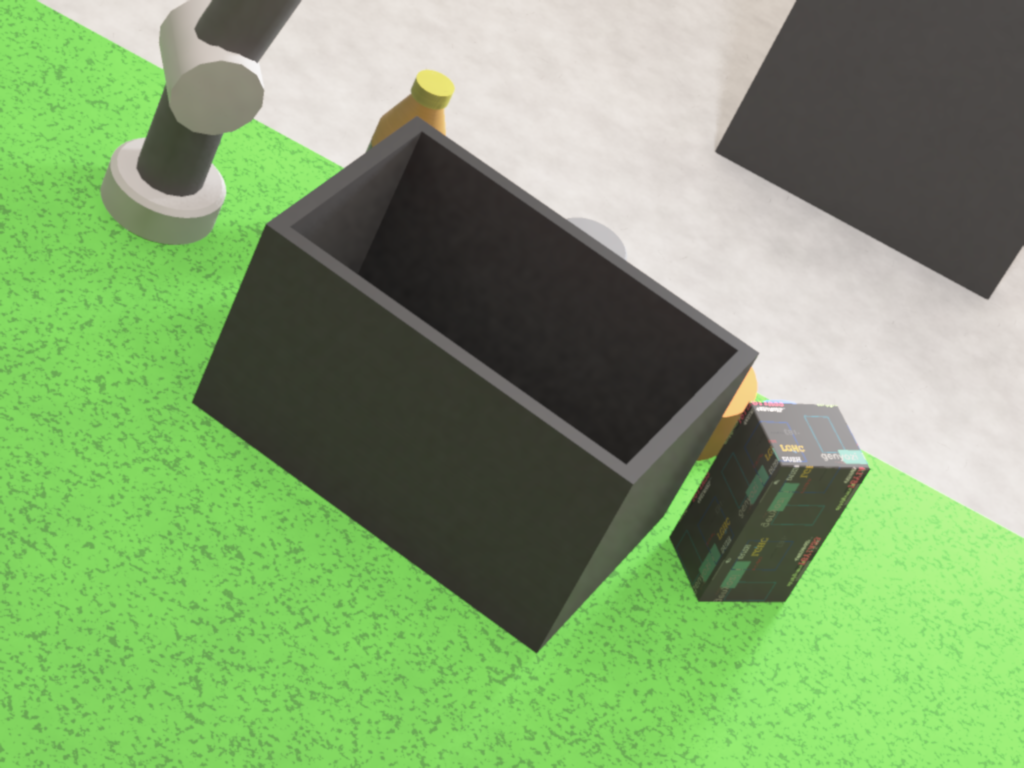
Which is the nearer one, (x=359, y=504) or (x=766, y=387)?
(x=359, y=504)

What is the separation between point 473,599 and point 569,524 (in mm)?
110

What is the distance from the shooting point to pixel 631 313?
1.979m

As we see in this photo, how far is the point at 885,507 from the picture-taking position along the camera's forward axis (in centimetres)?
216.6

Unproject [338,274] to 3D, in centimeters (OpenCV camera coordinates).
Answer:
(-11.4, -7.2, 184.5)

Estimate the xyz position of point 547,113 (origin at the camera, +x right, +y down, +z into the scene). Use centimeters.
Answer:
(5.2, -39.6, 410.1)

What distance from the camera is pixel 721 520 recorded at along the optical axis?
6.504 ft

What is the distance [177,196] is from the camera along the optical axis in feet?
6.766

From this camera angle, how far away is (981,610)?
83.42 inches

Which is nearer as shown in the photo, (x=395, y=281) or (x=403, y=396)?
(x=403, y=396)

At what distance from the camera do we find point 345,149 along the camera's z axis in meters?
3.853

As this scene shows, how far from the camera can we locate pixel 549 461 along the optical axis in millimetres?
1827

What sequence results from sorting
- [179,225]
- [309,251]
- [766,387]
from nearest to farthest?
[309,251]
[179,225]
[766,387]

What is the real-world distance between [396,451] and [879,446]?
201.3 centimetres

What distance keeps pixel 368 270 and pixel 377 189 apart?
0.338 feet

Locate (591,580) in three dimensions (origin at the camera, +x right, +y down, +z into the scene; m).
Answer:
(0.054, 0.135, 1.920)

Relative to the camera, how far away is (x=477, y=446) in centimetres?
185.1

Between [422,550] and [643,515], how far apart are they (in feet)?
0.518

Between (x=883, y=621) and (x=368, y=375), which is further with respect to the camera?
(x=883, y=621)

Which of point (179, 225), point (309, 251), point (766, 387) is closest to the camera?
point (309, 251)

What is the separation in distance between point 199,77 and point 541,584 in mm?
435

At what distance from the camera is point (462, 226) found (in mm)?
2017

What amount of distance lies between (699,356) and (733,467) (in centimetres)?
8.2
